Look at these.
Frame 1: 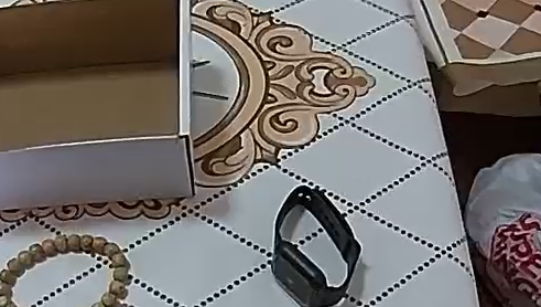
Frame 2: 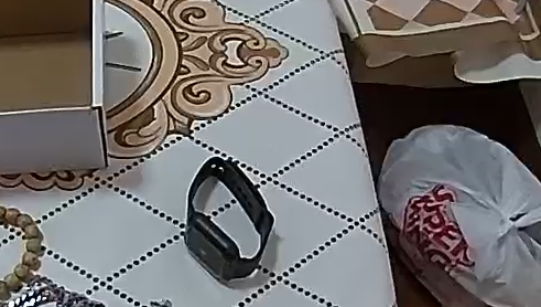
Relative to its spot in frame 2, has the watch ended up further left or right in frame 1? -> right
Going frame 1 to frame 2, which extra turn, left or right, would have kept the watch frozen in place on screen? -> left
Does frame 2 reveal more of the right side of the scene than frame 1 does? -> yes
